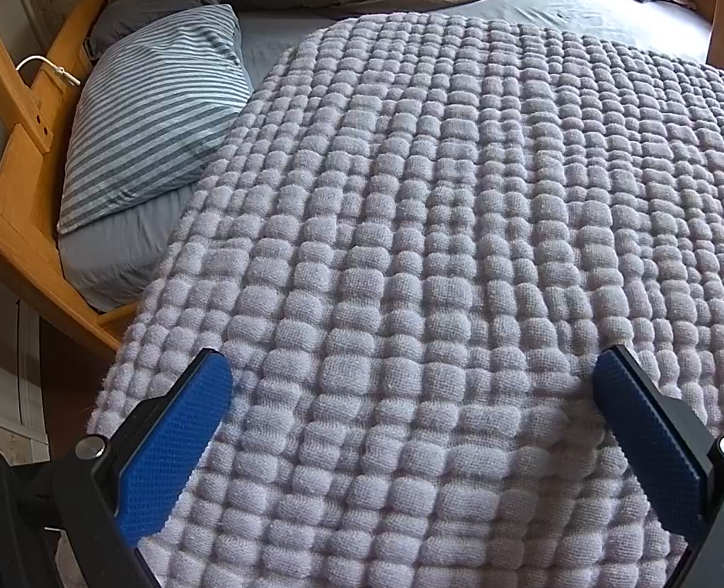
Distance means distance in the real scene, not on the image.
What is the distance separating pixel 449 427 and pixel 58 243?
77.6 centimetres

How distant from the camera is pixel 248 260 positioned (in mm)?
131

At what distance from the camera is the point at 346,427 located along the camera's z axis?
4.15 inches

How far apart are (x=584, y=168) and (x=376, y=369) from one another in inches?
4.05

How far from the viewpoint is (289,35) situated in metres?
0.93

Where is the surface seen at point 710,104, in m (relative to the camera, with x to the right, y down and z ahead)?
(0.175, -0.091, 0.151)

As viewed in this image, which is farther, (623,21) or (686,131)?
(623,21)

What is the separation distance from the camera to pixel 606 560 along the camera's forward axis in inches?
3.17

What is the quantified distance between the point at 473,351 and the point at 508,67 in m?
0.14

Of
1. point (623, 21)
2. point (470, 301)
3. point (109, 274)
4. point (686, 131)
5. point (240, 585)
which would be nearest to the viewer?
point (240, 585)

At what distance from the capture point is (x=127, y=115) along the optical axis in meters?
0.63

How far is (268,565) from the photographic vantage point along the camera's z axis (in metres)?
0.09

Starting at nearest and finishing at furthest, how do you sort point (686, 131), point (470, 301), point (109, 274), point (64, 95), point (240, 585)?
point (240, 585) < point (470, 301) < point (686, 131) < point (109, 274) < point (64, 95)

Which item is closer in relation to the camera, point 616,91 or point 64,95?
point 616,91

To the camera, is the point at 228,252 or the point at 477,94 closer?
the point at 228,252

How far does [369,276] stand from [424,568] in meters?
0.08

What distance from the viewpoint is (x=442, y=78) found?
0.17 metres

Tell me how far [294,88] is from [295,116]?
0.02 meters

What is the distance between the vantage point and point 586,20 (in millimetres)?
904

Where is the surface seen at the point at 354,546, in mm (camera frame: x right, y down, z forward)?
(-3, 60, 91)

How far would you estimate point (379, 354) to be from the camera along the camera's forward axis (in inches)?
4.48

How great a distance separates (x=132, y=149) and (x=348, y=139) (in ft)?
2.05

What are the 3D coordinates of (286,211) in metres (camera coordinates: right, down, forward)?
(-0.025, -0.027, 0.139)
